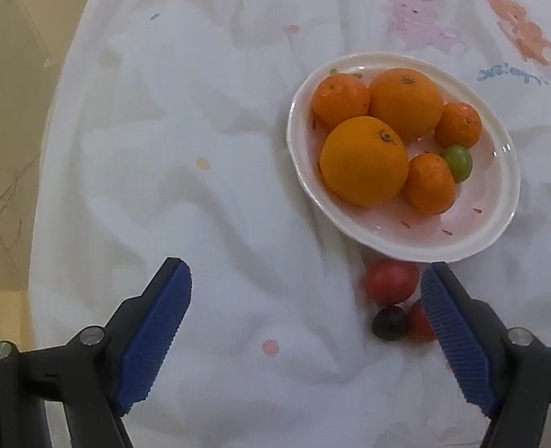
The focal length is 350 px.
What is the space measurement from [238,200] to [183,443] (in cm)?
15.9

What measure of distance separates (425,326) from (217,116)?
0.208m

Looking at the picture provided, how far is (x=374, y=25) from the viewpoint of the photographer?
31.4cm

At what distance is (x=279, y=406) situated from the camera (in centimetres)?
18.8

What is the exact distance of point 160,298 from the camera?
3.70 inches

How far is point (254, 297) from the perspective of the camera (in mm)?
214

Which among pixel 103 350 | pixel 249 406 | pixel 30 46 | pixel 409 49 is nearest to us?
pixel 103 350

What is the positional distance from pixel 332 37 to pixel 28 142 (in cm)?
95.0

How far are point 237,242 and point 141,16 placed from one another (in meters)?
0.245

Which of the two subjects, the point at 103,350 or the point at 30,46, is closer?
the point at 103,350

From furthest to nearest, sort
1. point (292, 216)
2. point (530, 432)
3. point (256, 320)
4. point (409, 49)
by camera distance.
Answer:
1. point (409, 49)
2. point (292, 216)
3. point (256, 320)
4. point (530, 432)

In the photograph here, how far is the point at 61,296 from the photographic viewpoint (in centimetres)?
22.4

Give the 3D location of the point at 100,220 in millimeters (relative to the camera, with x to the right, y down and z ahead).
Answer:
(-119, 1, 219)

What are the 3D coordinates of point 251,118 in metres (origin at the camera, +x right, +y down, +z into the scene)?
(-0.019, -0.080, 0.259)

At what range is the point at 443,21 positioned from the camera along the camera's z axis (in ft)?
1.092

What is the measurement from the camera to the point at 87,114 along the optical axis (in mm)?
260

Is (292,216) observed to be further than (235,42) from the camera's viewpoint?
No

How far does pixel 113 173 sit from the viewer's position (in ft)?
0.762

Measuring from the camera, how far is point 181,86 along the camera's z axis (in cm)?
25.6

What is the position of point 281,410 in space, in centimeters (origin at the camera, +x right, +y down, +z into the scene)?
(0.1, 11.1, 18.8)

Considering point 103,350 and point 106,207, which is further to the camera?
point 106,207

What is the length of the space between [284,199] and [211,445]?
0.166m

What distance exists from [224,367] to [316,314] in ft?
0.214
